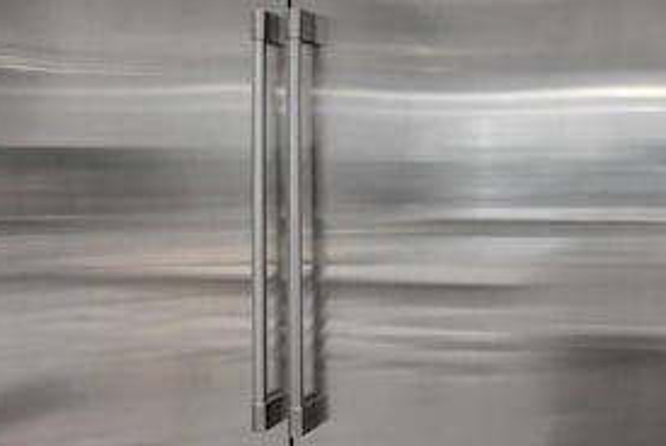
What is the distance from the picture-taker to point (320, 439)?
171 centimetres

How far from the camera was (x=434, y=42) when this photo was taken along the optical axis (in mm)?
1555

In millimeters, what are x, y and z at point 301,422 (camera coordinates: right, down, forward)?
(-49, 351, 1691)

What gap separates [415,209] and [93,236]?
68cm

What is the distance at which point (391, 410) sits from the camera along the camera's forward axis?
1.65 m

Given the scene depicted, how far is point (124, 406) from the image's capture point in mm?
1912

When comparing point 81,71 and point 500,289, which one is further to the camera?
point 81,71

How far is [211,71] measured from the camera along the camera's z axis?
1.75m

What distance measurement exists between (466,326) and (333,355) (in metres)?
0.26

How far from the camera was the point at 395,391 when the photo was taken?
5.38ft

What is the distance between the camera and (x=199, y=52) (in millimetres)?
1767

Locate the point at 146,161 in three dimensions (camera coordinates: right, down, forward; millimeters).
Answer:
(-344, -119, 1828)

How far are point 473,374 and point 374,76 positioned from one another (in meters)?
0.54

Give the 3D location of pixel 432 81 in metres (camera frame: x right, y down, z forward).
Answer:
(0.17, -0.24, 1.56)

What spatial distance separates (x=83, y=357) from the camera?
1.95 m

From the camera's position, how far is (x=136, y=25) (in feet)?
6.01

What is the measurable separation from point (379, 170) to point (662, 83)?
51cm

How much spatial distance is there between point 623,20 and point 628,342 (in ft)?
1.71

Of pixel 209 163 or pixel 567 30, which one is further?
pixel 209 163

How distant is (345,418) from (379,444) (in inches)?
3.0

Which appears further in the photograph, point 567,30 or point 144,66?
point 144,66
